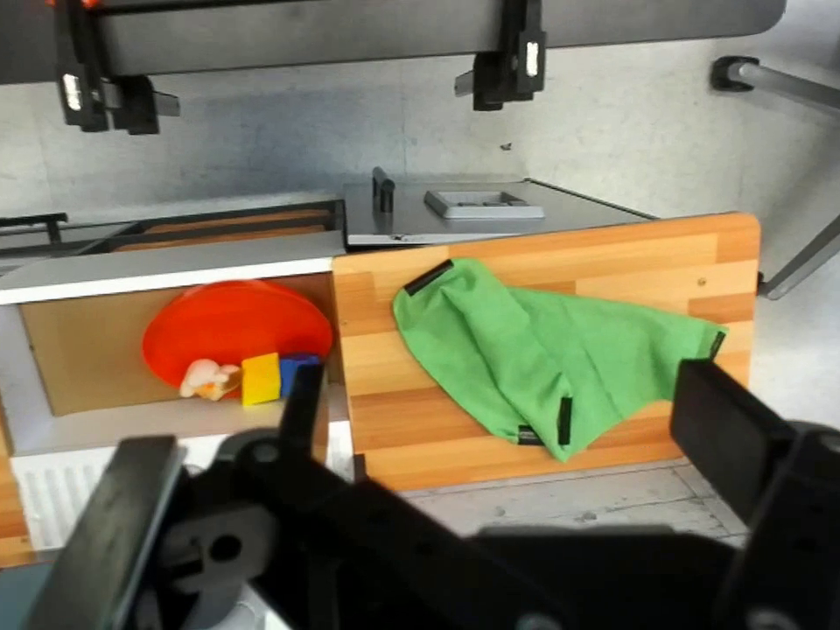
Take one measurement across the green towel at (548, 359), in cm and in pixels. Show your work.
True span: about 15.3 cm
Edges: (526, 444), (566, 294)
Apparent span = sqrt((566 - 526)^2 + (444 - 294)^2) = 155 px
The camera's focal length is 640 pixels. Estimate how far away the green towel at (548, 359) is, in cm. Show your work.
Depth = focal length * true span / apparent span = 640 * 15.3 / 155 = 63.2 cm
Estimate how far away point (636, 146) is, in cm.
117.4
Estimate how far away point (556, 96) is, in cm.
114.5
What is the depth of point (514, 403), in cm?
61.5
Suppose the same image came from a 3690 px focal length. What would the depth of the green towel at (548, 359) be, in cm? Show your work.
Depth = focal length * true span / apparent span = 3690 * 15.3 / 155 = 364.2 cm
